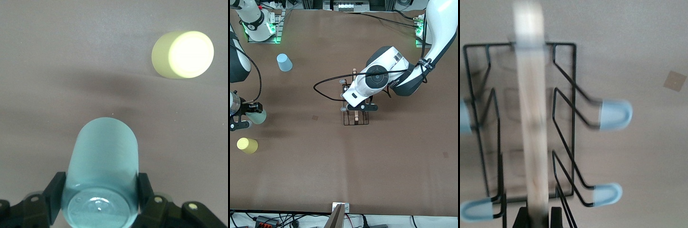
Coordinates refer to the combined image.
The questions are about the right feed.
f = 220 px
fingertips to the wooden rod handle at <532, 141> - 7.2 cm
